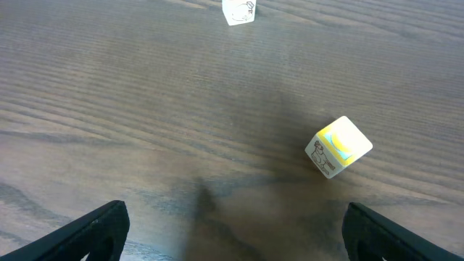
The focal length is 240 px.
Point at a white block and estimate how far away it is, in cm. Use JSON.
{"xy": [338, 145], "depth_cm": 16.2}
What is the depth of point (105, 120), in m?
0.20
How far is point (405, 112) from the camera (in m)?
0.21
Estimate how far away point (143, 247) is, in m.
0.16
